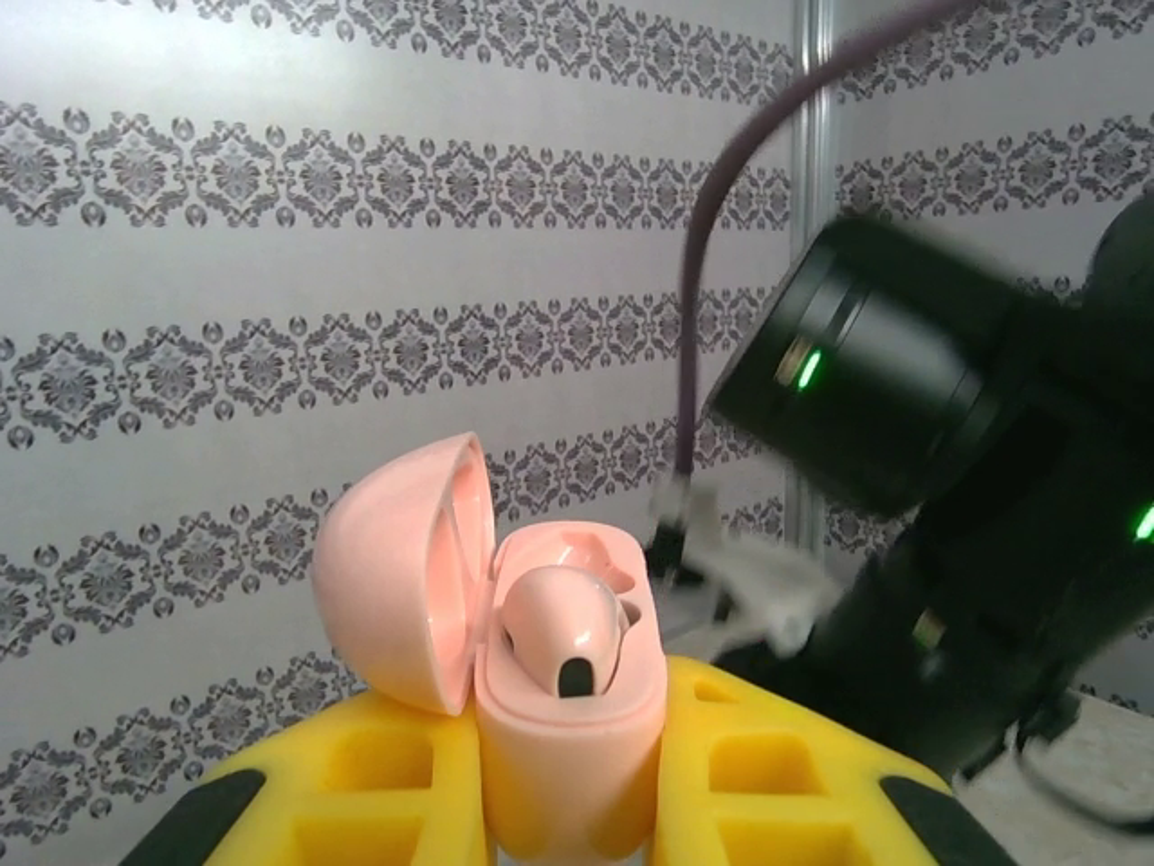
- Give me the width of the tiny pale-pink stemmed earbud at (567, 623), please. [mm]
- 13 mm
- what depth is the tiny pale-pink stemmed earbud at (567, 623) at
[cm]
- 7.1 cm
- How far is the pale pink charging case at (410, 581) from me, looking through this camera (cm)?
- 6.6 cm
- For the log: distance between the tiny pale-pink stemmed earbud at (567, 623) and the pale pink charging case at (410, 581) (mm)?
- 16 mm
